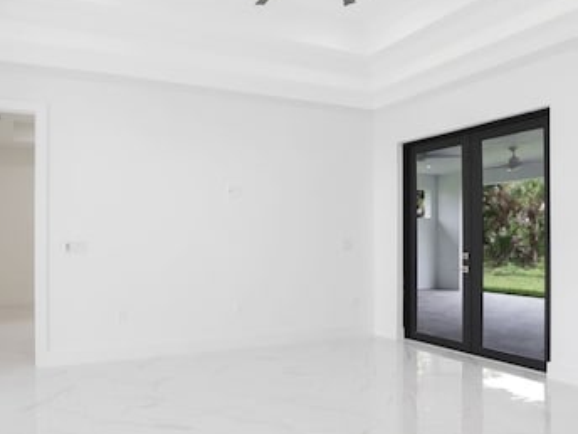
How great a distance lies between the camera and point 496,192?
5590mm

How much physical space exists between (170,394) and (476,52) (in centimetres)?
383

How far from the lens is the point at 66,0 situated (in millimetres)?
4555

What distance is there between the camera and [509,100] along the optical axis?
17.5 feet

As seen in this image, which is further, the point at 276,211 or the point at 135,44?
the point at 276,211

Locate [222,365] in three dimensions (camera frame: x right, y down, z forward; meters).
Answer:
(-0.61, 1.35, 5.04)

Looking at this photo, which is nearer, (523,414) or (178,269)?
(523,414)

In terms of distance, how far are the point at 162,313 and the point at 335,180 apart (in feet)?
8.18

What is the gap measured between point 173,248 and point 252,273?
93 centimetres

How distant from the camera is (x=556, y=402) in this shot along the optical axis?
4.22 metres

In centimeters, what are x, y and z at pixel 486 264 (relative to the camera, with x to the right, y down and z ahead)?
(183, 46, 560)

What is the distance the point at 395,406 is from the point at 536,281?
2.01m

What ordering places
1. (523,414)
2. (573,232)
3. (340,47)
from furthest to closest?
(340,47) → (573,232) → (523,414)

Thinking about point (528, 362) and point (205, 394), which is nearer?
point (205, 394)

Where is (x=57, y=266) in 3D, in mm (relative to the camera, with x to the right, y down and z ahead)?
(-2080, 444, 4863)

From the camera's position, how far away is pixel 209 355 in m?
5.41

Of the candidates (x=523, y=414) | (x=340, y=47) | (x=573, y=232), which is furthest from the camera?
(x=340, y=47)

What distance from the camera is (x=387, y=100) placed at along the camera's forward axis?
6.45 m

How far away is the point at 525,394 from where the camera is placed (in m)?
4.41

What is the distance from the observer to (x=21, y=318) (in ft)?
24.6

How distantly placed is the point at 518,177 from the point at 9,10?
181 inches

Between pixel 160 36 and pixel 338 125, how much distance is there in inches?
91.8

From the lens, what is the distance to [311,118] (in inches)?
252
